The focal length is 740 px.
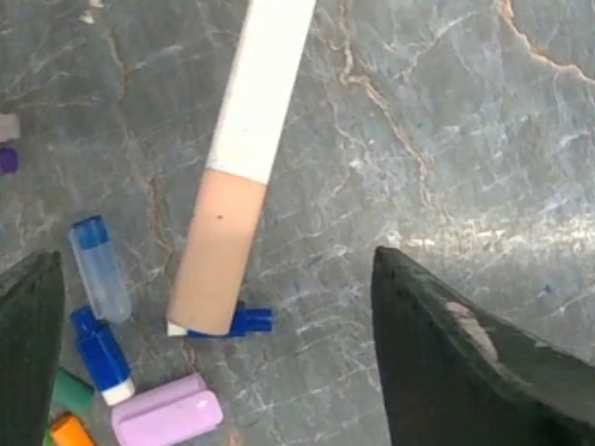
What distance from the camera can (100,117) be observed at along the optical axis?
287 millimetres

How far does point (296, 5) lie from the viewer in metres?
0.14

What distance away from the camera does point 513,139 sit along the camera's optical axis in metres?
0.30

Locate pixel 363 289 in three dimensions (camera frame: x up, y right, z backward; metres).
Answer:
(-0.026, 0.026, -0.305)

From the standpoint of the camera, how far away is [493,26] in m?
0.29

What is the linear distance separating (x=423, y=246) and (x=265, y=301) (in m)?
0.07

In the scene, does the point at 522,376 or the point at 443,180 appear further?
the point at 443,180

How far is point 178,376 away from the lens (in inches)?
12.06

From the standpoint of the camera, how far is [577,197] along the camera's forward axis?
0.31 m

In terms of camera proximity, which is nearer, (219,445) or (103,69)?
(103,69)

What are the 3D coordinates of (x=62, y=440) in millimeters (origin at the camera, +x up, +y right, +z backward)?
(-88, -96, -297)

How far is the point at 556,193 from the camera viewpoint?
30.5 centimetres

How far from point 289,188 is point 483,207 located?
0.254 ft

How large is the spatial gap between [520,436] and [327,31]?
0.759ft

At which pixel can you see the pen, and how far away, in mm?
(265, 70), 141 mm

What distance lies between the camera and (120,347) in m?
0.30

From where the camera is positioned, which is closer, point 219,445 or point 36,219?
point 36,219

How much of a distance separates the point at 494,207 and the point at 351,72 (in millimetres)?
79
